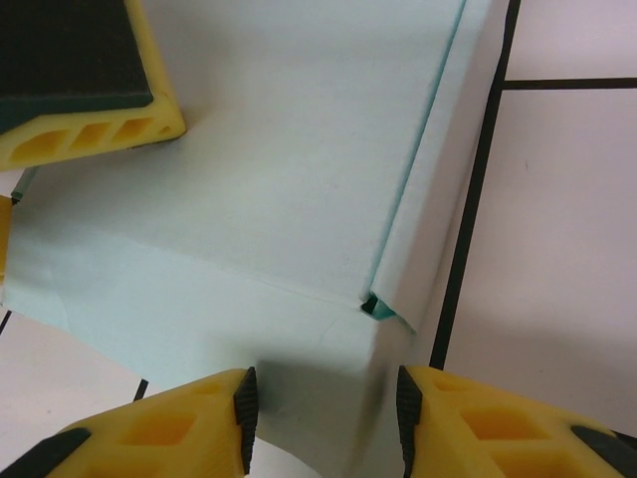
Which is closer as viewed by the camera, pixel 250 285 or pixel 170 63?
pixel 250 285

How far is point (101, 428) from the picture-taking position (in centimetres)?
6.4

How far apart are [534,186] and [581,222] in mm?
16

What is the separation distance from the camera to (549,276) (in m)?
0.11

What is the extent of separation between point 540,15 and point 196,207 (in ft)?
0.44

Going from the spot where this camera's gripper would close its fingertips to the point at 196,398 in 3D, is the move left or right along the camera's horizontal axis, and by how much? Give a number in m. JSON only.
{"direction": "left", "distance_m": 0.025}

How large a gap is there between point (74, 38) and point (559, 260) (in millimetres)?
125

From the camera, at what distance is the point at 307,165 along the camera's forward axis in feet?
0.33

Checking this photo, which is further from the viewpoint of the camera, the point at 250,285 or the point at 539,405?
the point at 250,285

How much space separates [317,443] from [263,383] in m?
0.02

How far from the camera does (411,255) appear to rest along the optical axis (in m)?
0.09

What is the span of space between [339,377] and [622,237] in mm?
83

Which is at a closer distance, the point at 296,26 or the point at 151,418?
the point at 151,418

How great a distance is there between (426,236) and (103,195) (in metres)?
0.10

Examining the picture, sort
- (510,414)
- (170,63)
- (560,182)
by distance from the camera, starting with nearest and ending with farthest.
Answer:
(510,414), (560,182), (170,63)

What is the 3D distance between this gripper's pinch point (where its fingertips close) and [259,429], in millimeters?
20

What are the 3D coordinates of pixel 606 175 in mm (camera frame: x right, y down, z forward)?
(81, -19, 109)

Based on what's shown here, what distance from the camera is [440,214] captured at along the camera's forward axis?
0.10 m

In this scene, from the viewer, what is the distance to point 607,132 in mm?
113

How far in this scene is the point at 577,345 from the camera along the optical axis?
98mm

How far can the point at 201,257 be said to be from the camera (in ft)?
0.34

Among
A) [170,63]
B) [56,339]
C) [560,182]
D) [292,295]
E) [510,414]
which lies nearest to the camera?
[510,414]

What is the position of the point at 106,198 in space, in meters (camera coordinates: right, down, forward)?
(-0.068, -0.014, 0.124)

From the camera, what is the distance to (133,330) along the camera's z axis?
119mm

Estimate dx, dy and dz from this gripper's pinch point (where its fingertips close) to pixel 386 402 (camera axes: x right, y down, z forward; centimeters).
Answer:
(1.5, 0.6, 0.5)

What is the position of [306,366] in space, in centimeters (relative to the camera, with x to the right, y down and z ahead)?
(-0.3, 2.8, 8.9)

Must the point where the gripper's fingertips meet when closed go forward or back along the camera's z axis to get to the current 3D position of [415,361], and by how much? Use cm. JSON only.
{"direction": "forward", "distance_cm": 1.9}
